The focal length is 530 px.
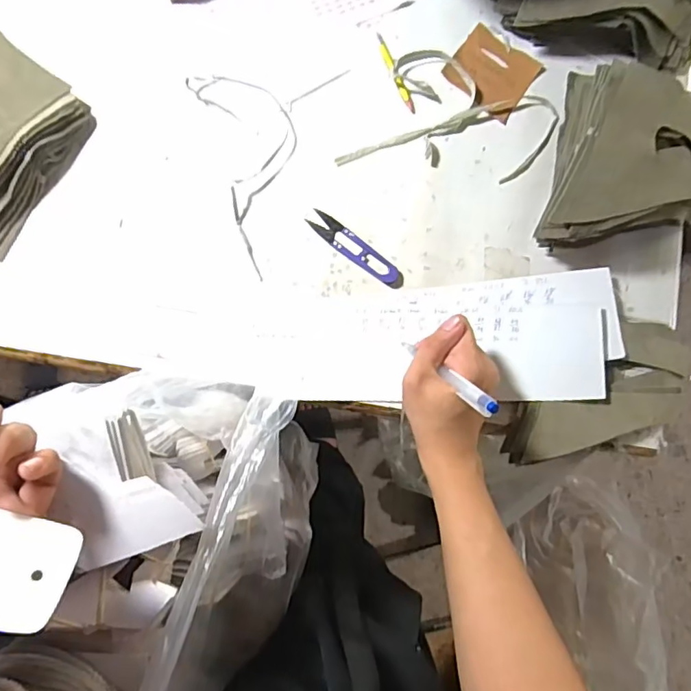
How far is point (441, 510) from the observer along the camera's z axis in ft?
1.42

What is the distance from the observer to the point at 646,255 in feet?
1.78

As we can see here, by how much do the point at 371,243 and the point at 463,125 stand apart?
158 millimetres

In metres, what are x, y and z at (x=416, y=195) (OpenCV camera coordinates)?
(0.071, -0.149, 0.530)

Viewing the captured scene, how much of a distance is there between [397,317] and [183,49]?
0.34 meters

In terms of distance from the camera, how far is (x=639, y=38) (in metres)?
0.53

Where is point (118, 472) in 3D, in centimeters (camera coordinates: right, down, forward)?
(-14.5, 8.1, 34.0)

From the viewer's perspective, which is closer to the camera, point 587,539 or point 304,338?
point 304,338

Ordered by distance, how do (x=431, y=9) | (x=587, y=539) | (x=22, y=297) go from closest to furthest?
(x=22, y=297) < (x=431, y=9) < (x=587, y=539)

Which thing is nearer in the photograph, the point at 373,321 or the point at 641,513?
the point at 373,321

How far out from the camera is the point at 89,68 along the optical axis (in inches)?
19.77

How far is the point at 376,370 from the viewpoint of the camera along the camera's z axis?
494 mm

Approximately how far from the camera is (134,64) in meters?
0.51

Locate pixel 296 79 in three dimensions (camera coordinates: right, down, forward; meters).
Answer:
(-0.049, -0.264, 0.529)

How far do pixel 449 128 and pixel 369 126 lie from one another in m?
0.08

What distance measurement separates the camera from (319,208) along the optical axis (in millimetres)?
519

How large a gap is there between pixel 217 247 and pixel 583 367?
362 millimetres

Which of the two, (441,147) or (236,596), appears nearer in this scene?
(236,596)

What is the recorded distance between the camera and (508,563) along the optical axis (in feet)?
1.30

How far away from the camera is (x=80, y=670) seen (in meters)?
0.37

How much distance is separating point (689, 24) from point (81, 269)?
653 millimetres

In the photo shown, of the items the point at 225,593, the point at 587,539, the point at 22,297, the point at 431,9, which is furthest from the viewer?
the point at 587,539

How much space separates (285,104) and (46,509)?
0.41 metres
